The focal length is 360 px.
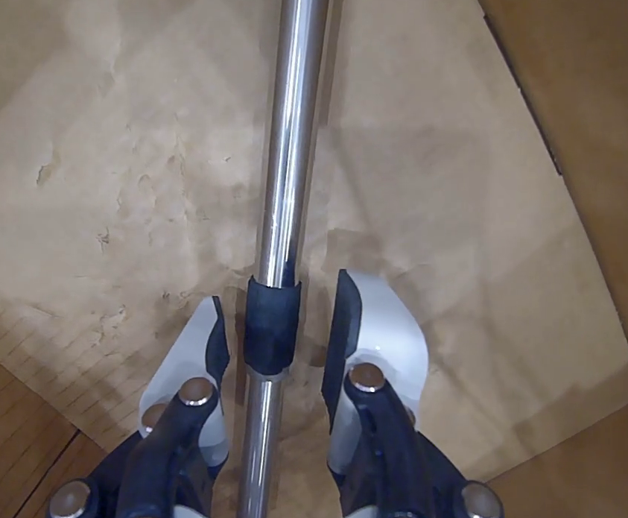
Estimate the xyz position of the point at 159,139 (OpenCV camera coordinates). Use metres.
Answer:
(-0.055, -0.040, 0.124)

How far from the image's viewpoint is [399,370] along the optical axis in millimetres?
91

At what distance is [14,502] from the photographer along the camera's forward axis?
11.2cm

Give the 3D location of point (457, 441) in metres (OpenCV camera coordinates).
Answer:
(0.068, 0.090, 0.171)

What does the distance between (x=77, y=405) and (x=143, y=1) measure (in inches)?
6.35

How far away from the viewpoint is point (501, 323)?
0.509ft

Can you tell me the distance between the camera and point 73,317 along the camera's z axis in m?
0.139

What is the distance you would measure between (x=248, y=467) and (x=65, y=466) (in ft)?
0.253

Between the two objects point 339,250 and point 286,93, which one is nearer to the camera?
point 286,93

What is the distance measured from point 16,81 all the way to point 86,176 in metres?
0.038

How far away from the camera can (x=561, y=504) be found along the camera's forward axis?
14.9 cm

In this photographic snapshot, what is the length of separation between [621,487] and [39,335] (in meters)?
0.248

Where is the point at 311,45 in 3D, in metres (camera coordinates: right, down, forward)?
(-0.002, -0.059, 0.105)

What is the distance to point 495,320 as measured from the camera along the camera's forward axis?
15.4cm

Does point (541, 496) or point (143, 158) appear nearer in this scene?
point (143, 158)

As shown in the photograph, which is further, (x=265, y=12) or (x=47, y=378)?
(x=47, y=378)

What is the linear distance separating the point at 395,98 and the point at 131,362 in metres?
0.146

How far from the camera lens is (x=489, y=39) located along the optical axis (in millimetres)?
123

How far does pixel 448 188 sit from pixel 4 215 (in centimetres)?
16.5

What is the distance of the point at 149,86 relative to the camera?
0.391 ft

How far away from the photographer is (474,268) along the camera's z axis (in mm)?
146
